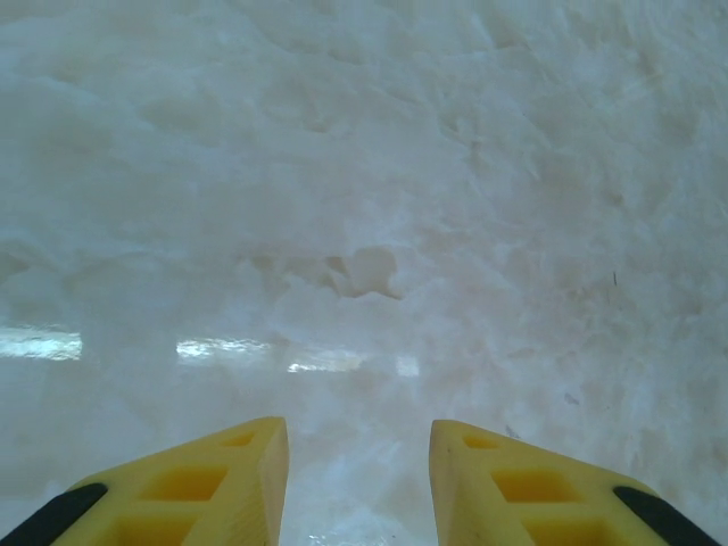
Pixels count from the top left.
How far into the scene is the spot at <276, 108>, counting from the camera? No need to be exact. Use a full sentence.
Measured from the camera, the spot at <276, 108> is 218 mm away.

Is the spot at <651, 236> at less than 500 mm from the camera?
yes

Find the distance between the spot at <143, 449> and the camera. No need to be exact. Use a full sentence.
The distance from the camera to the spot at <143, 449> is 176 mm.

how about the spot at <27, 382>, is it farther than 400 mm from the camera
no

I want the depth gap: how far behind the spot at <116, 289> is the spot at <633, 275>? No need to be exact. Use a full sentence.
The depth offset of the spot at <633, 275> relative to the spot at <116, 289> is 145 mm.

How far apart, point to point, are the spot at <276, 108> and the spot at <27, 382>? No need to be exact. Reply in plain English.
Straight-line distance, the spot at <276, 108> to the spot at <27, 382>: 156 mm.

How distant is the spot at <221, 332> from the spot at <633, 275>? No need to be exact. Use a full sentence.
The spot at <221, 332> lies at a distance from the spot at <633, 275> of about 292 mm.

